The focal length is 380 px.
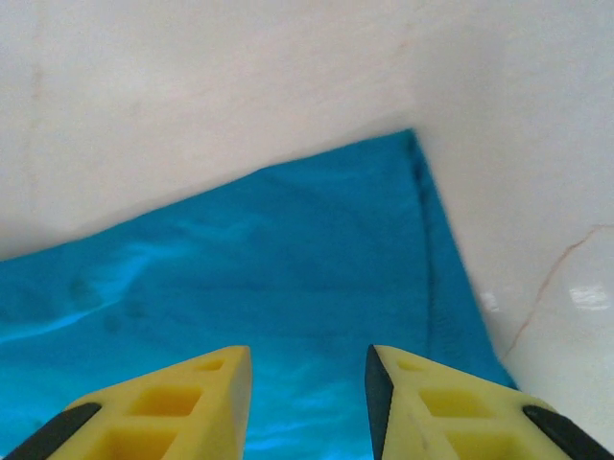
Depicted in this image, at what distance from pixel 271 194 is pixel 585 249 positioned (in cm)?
12.3

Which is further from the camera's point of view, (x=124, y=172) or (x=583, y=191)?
(x=124, y=172)

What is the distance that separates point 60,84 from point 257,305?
0.148m

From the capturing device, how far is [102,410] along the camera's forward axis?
0.062 metres

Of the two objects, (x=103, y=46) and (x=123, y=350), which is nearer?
(x=103, y=46)

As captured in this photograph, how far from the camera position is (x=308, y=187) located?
0.526ft

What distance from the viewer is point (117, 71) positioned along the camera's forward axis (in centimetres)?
17.3

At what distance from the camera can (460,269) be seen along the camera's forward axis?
15.2 centimetres

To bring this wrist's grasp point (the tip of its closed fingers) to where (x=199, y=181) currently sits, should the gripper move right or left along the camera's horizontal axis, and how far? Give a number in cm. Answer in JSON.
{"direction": "left", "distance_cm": 5.2}

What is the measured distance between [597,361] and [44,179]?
0.944ft

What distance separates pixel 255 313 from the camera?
0.192 meters

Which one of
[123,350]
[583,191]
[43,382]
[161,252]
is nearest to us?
[583,191]

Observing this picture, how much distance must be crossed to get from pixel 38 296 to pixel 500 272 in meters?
0.266

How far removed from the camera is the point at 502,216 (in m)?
0.141

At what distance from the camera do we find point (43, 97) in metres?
0.193

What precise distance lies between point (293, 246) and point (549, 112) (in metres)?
0.110

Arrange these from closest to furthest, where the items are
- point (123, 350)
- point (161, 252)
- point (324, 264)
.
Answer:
point (324, 264)
point (161, 252)
point (123, 350)

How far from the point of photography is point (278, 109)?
15.5 cm

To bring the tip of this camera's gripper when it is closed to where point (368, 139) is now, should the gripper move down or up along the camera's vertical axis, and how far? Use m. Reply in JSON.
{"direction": "up", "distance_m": 0.069}

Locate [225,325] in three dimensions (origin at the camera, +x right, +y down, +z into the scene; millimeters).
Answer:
(-42, 51, 201)

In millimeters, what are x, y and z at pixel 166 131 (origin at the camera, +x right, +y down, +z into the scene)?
(-65, -46, 177)

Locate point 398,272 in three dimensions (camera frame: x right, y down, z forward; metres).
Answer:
(0.039, 0.018, 0.159)

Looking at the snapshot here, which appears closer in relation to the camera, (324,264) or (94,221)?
(324,264)

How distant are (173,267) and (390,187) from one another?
0.398 ft

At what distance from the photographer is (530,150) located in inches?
5.14

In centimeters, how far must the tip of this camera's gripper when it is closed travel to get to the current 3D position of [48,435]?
5.5

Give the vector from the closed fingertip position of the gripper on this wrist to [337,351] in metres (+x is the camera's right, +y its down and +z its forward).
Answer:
(0.014, 0.025, 0.089)
